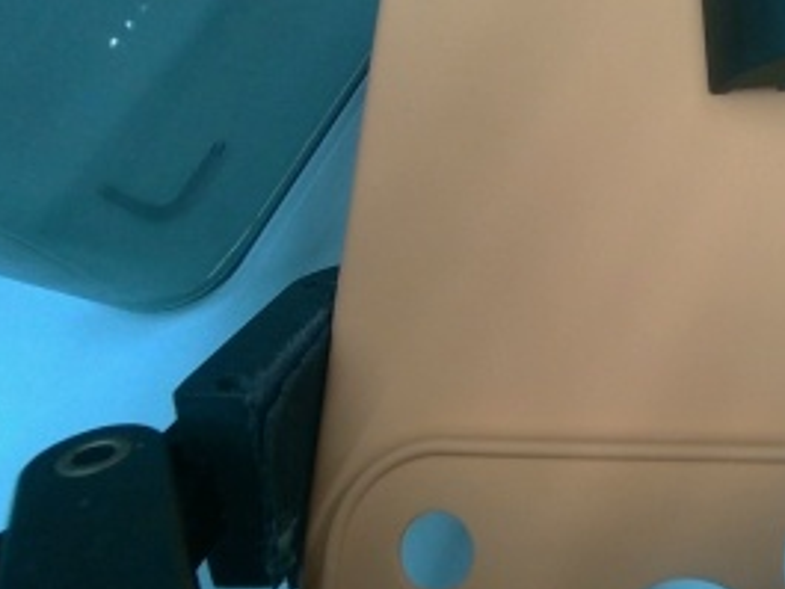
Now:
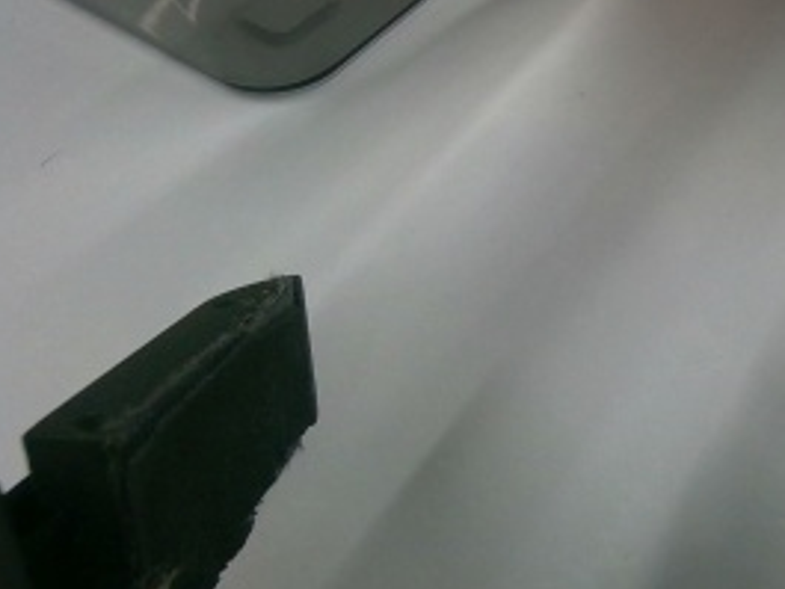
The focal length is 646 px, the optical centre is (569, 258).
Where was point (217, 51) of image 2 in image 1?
[86, 240]
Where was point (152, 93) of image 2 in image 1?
[18, 313]
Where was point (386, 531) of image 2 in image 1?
out of view
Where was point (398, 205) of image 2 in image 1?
hidden
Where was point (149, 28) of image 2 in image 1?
out of view
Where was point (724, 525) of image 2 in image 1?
out of view
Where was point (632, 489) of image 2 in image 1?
out of view
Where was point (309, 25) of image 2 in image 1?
[194, 182]
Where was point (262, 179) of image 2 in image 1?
hidden
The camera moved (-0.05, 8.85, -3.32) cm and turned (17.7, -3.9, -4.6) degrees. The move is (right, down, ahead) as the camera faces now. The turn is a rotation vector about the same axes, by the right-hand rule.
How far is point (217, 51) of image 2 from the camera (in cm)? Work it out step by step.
Same point in image 1: (86, 240)
Lens distortion: small
With the camera's turn undone = (86, 240) rotated by (-17.7, 3.9, 4.6) degrees = (133, 403)
Parallax in y = 403 - 51 = 352 px
Pixels from centre = 403 - 258 = 145 px
Depth = (focal length * move down - pixels from centre * move ahead) / parallax = (646 * 8.85 - 145 * (-3.32)) / 352 = (5717.1 - (-481.4)) / 352 = 6198.5 / 352 = 17.6 cm
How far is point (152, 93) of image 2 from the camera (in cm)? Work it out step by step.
Same point in image 1: (18, 313)
Lens distortion: small
With the camera's turn undone = (18, 313) rotated by (-17.7, 3.9, 4.6) degrees = (47, 472)
Parallax in y = 472 - 93 = 379 px
Pixels from centre = 472 - 258 = 214 px
Depth = (focal length * move down - pixels from centre * move ahead) / parallax = (646 * 8.85 - 214 * (-3.32)) / 379 = (5717.1 - (-710.48)) / 379 = 6427.58 / 379 = 17.0 cm
